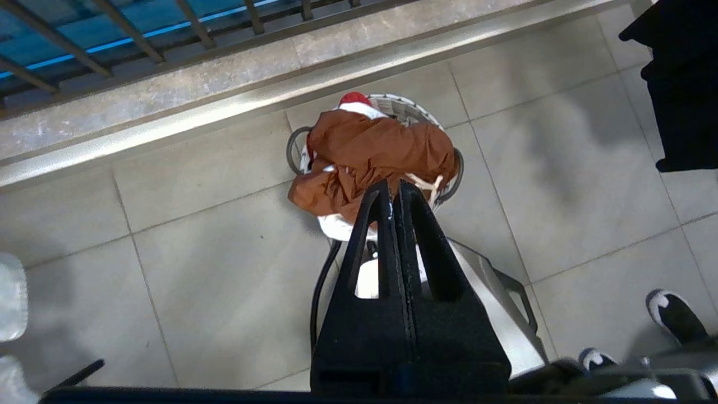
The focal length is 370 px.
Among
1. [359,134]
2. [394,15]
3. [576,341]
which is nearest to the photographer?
[359,134]

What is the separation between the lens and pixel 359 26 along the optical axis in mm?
1021

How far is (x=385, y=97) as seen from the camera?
935 millimetres

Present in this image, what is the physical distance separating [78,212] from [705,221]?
2216 mm

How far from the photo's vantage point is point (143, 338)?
1221mm

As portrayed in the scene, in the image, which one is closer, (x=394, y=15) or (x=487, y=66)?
(x=394, y=15)

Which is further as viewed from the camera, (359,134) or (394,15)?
(394,15)

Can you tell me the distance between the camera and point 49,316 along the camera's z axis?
1.213 m

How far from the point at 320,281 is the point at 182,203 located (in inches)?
21.32

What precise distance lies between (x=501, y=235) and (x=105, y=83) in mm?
1279

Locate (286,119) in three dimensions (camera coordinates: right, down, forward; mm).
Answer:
(-241, -299, 1273)

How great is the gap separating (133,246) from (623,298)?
172.7 centimetres

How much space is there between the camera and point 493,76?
4.273 ft

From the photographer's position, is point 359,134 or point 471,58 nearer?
point 359,134

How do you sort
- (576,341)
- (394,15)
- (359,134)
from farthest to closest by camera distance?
(576,341) → (394,15) → (359,134)

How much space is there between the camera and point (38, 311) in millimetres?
1212

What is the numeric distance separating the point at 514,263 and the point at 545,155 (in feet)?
1.325

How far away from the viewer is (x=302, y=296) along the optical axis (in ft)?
4.097

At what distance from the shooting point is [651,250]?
1.299 meters

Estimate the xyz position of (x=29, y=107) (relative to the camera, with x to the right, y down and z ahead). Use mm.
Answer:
(-831, -248, 932)

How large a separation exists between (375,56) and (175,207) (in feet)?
2.719

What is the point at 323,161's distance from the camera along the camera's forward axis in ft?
2.818

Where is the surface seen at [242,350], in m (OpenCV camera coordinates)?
(-0.384, 0.495, 1.232)
